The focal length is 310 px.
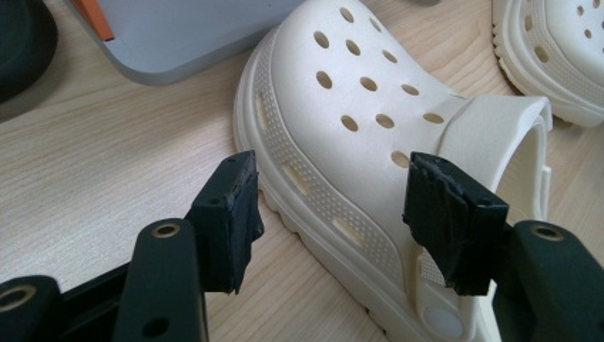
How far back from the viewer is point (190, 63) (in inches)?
7.33

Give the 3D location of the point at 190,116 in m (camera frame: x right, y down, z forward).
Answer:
(-0.066, -0.033, 0.183)

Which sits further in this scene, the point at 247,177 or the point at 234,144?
the point at 234,144

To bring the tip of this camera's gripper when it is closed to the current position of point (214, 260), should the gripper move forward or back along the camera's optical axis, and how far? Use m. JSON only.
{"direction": "back", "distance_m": 0.037}

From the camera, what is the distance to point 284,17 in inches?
8.87

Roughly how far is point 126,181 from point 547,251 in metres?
0.171

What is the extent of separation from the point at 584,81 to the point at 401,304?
27.8cm

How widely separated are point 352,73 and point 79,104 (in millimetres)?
146

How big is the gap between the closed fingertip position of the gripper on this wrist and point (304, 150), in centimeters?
3.0

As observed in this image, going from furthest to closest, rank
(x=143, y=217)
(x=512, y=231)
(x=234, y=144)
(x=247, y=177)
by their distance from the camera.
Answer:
(x=234, y=144) > (x=143, y=217) > (x=247, y=177) > (x=512, y=231)

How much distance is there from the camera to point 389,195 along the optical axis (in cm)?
12.1

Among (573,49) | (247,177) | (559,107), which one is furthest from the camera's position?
(559,107)

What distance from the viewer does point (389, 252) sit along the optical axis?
0.125 meters

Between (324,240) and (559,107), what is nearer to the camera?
(324,240)

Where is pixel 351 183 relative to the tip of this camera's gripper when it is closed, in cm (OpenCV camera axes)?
(1.0, 0.3, 1.6)

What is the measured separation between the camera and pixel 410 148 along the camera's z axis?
0.127 meters

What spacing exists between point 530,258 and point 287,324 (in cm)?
13.0

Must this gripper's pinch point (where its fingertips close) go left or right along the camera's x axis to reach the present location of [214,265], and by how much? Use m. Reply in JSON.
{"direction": "left", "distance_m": 0.031}

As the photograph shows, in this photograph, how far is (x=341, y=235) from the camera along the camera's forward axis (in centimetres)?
14.4

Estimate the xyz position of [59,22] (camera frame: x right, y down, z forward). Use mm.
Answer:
(-140, -86, 176)

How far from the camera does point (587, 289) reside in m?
0.053

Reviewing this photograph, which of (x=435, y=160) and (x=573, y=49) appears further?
(x=573, y=49)

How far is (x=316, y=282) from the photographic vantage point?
0.570 ft

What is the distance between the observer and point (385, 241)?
124 mm

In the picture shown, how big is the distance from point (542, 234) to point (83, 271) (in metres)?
0.172

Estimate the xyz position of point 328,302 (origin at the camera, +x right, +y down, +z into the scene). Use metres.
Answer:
(0.015, 0.073, 0.172)

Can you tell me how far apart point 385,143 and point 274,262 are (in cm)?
8.9
